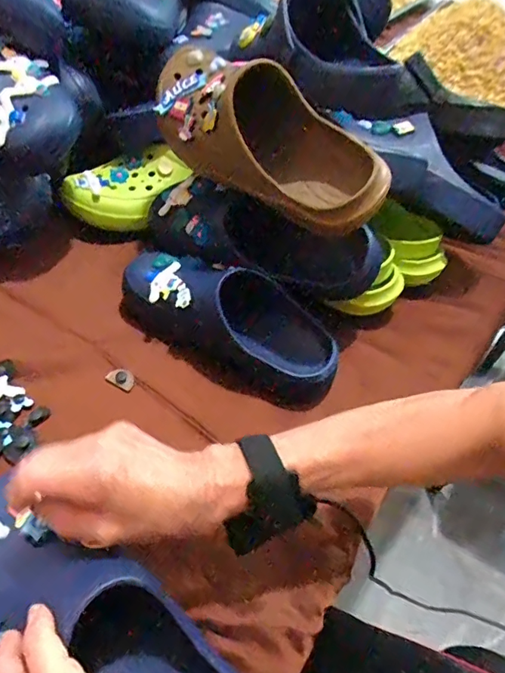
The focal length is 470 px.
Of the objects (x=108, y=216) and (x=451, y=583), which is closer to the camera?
(x=108, y=216)

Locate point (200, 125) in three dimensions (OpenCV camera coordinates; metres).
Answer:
(-0.053, -0.213, 0.473)

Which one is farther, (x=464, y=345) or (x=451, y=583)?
(x=451, y=583)

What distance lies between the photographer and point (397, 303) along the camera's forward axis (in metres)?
0.582

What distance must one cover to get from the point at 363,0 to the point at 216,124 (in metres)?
0.250

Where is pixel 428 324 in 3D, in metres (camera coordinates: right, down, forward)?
(0.225, -0.015, 0.599)

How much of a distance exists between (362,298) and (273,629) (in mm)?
346

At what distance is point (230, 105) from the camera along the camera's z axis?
0.427 meters

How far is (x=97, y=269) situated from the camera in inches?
26.16

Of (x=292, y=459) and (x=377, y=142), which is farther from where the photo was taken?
(x=377, y=142)

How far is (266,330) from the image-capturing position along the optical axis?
50.8cm

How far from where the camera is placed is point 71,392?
0.483 m

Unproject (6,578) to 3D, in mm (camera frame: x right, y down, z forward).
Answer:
(-167, 164, 317)

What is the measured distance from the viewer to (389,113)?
1.947ft

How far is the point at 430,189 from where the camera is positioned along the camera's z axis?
60.0cm

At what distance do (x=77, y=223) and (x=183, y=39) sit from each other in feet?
0.975

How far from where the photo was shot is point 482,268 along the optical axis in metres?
0.688

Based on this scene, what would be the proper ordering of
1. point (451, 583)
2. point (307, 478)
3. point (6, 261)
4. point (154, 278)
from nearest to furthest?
point (307, 478) < point (154, 278) < point (6, 261) < point (451, 583)

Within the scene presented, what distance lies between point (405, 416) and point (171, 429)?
0.239 m

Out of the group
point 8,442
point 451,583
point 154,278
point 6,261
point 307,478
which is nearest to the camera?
point 307,478

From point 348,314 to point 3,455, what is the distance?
39.2cm

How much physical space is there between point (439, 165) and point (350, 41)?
18.6 cm

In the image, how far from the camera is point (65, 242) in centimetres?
63.5
